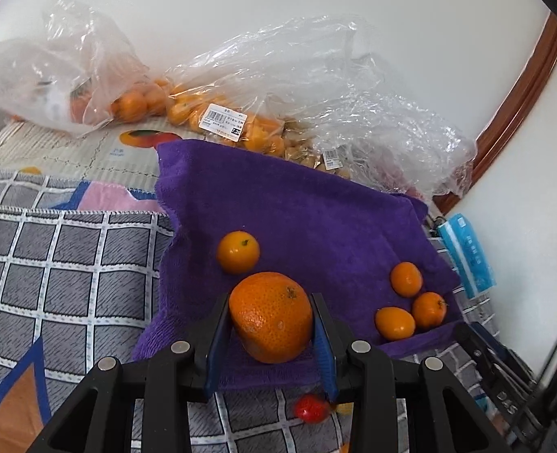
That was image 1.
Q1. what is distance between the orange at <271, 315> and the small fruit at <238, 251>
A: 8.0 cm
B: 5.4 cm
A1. A

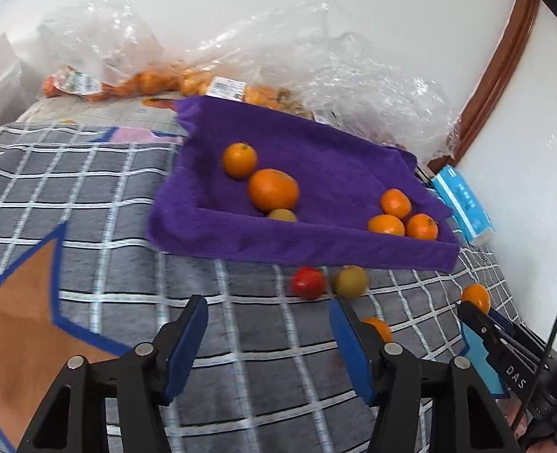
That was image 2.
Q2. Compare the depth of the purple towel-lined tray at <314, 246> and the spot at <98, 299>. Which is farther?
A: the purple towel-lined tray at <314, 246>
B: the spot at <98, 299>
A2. A

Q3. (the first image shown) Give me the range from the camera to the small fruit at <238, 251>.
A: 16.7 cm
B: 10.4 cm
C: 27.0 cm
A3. A

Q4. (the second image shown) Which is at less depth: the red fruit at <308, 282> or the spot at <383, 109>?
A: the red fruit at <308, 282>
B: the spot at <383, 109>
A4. A

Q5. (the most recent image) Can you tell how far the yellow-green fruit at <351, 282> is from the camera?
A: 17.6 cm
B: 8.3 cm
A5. A

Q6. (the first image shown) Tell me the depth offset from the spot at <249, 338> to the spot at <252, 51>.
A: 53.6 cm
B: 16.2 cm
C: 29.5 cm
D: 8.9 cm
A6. B

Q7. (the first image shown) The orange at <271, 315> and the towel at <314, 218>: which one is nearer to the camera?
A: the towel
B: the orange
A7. B

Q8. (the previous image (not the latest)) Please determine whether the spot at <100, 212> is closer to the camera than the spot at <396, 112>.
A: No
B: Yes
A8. B

